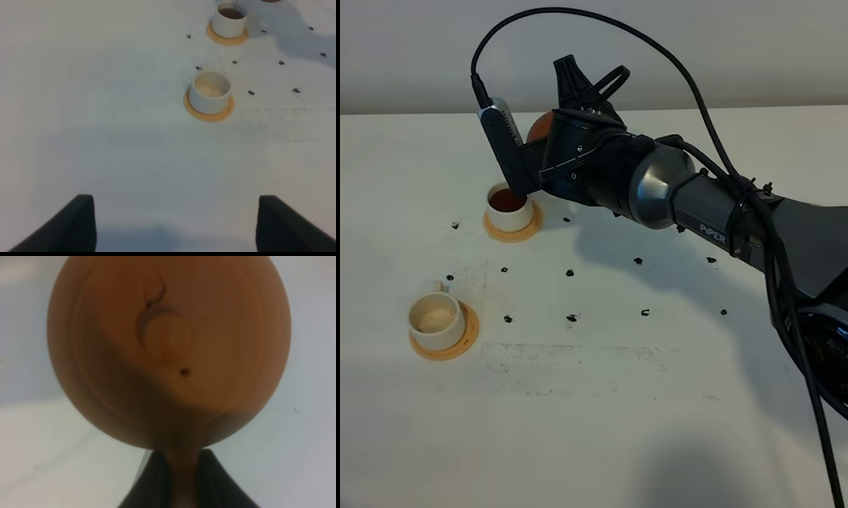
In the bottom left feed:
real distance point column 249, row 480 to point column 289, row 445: 4.8 centimeters
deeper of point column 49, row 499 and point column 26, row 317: point column 49, row 499
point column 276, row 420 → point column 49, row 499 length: 20.1 centimeters
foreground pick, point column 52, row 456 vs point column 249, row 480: point column 52, row 456
